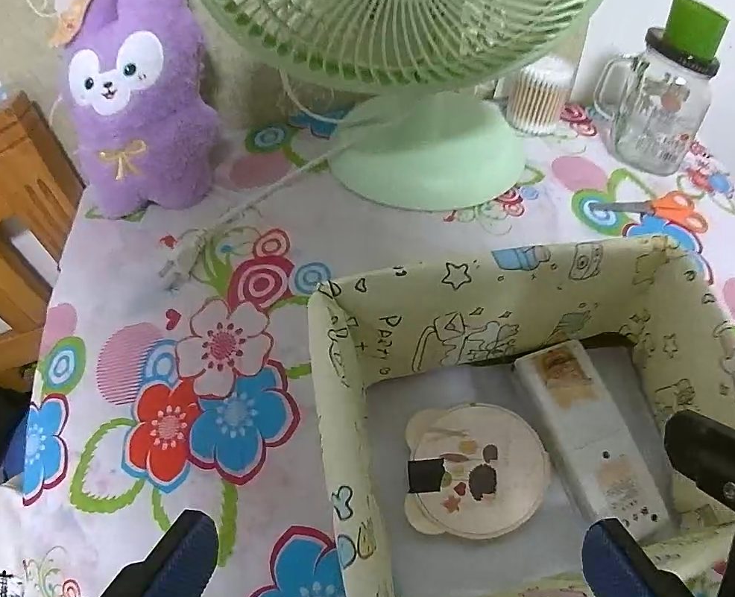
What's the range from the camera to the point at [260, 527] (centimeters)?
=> That's 22.5 centimeters.
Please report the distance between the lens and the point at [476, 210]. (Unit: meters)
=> Depth: 0.353 meters.
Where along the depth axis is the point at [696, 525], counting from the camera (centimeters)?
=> Roughly 17.6 centimeters from the viewpoint.
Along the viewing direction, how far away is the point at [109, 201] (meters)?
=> 0.362 meters or so.
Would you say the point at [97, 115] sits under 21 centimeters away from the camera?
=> no
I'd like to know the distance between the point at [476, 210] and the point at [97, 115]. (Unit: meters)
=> Roughly 0.316 meters.
